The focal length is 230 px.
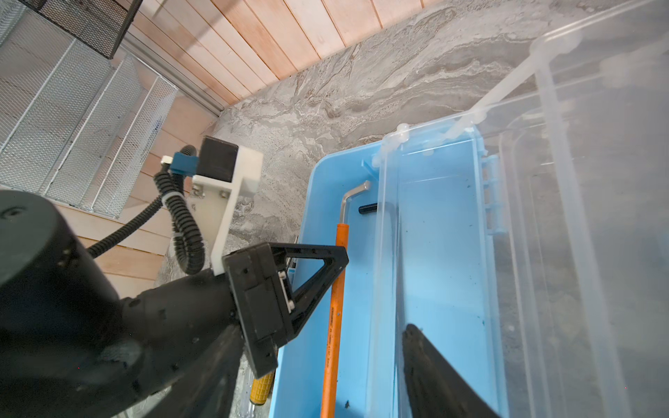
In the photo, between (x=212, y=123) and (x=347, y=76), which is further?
(x=212, y=123)

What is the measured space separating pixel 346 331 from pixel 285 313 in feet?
0.408

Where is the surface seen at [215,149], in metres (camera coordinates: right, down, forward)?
(-0.074, -0.037, 0.168)

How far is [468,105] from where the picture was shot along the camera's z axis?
0.820 ft

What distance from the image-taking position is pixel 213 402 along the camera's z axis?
68 mm

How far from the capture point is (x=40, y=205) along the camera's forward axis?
0.087 metres

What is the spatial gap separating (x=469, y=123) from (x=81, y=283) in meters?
0.220

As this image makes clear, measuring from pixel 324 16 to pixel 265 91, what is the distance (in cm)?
21.6

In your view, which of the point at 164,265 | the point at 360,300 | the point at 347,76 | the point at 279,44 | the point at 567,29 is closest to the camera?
the point at 567,29

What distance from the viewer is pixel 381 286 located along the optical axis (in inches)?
5.66

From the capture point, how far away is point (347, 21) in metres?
0.425

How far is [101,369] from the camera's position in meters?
0.114

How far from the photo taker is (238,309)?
0.433ft

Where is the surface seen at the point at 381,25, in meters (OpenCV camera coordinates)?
(0.113, -0.298, 0.414)

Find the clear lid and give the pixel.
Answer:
[596, 216]

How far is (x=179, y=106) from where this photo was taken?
702 millimetres

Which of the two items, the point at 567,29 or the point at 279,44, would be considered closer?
the point at 567,29

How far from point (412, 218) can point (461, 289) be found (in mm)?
74
